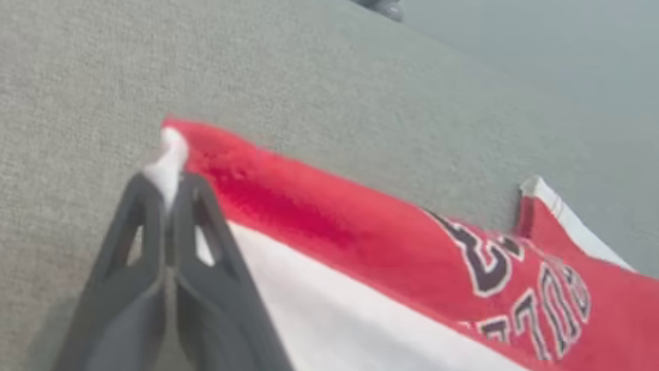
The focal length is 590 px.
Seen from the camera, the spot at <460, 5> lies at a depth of 754 mm.
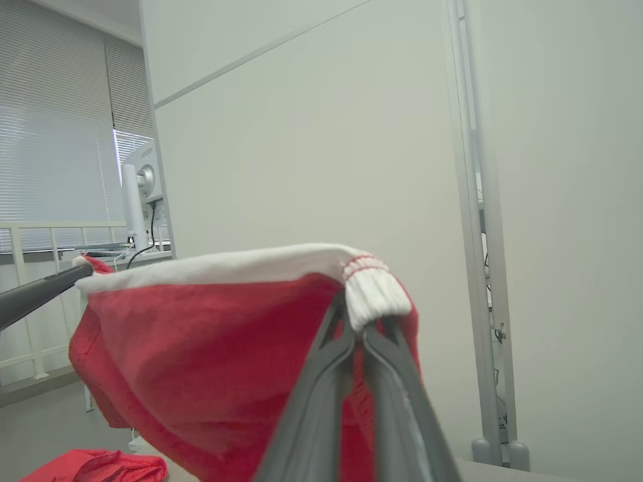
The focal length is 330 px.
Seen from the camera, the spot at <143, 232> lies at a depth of 1470 mm.
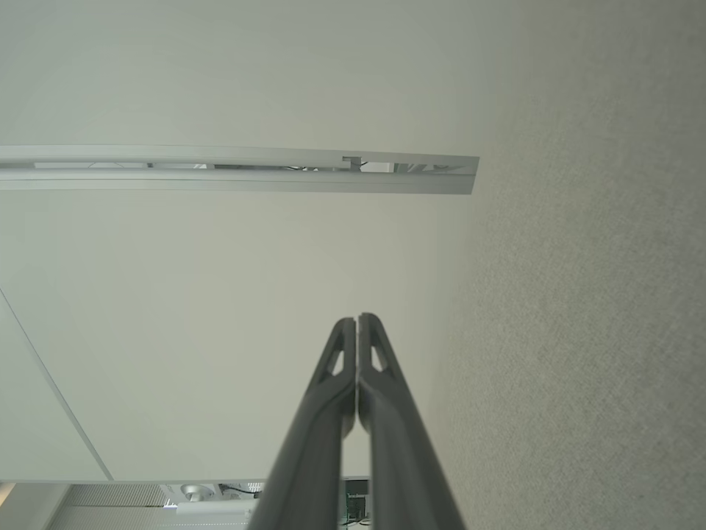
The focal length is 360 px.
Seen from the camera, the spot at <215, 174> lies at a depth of 689 mm.
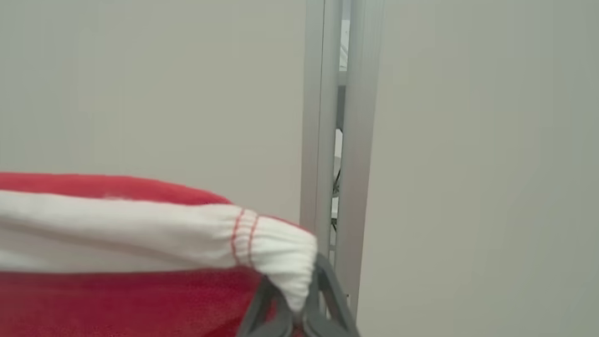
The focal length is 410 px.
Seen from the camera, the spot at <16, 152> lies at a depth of 569 mm.
